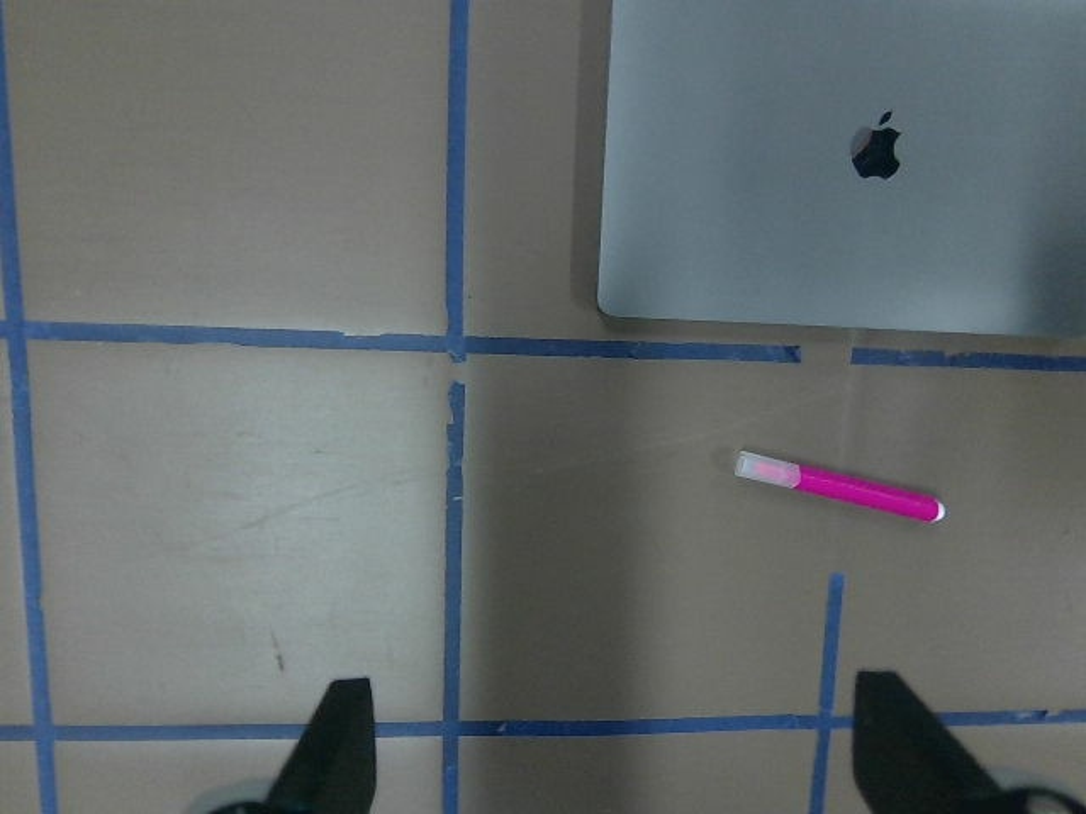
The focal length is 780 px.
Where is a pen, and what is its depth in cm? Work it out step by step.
Location: (837, 485)
Opposite edges: (736, 462), (946, 513)
Size in pixels = √((946 - 736)² + (513 - 462)²) = 216 px
Actual size ≈ 13.5 cm
Distance from the camera = focal length × actual size / size in pixels = 780 × 13.5 / 216 = 48.8 cm
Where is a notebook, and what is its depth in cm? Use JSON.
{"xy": [850, 163], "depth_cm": 44.6}
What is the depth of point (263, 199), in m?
0.434
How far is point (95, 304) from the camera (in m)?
0.437
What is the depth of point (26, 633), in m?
0.462
